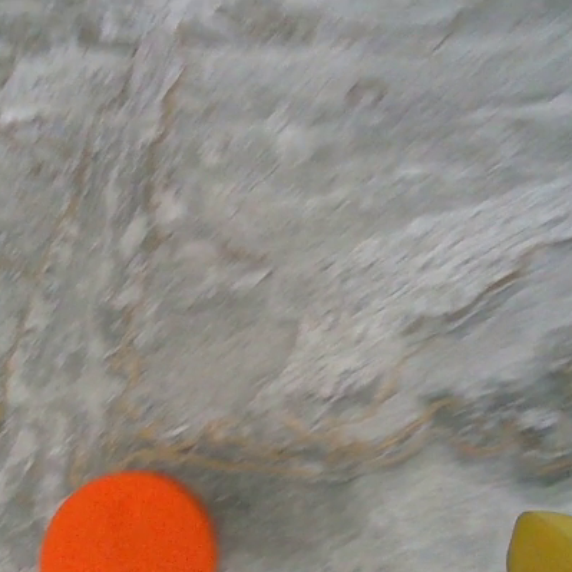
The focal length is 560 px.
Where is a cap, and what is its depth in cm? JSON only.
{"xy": [128, 562], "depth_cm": 15.7}
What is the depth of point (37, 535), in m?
0.179
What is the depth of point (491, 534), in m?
0.175
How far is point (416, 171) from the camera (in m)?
0.204
